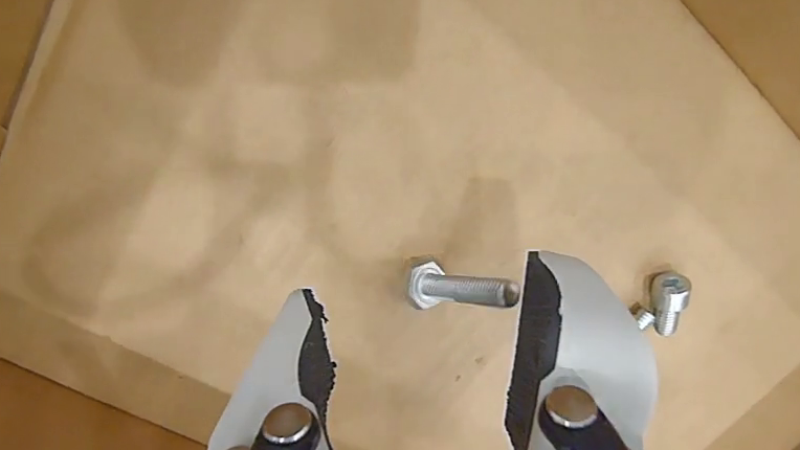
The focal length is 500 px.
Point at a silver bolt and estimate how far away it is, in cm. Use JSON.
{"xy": [670, 289], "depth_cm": 16.7}
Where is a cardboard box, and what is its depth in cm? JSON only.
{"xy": [168, 51], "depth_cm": 12.3}
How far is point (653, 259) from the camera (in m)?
0.167
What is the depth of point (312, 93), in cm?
13.2
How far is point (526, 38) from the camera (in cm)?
13.2
